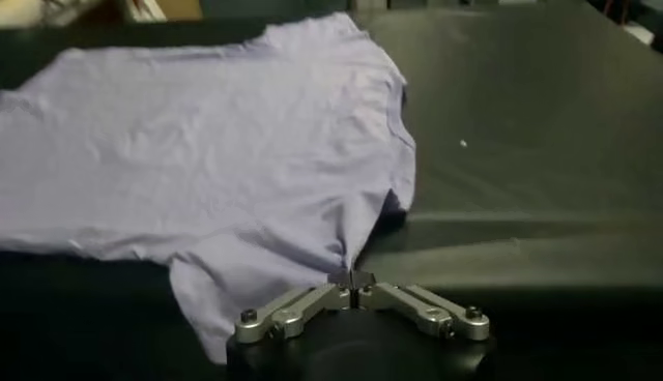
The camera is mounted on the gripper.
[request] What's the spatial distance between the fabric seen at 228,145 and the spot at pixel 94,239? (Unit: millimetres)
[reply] 162
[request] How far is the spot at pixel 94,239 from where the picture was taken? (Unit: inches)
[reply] 11.6
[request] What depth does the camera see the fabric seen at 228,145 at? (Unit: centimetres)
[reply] 39.2
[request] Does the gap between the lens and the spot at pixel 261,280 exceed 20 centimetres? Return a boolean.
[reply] true
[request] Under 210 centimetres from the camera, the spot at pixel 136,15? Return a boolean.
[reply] true
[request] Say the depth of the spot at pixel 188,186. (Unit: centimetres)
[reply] 34.9
